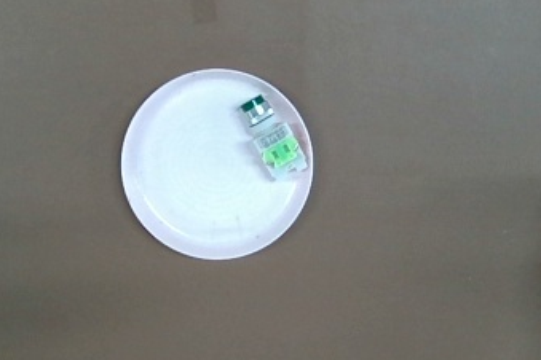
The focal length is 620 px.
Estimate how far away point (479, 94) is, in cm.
61.4
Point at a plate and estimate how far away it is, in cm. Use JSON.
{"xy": [200, 188], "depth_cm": 61.3}
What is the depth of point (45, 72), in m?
0.59
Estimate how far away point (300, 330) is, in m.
0.63
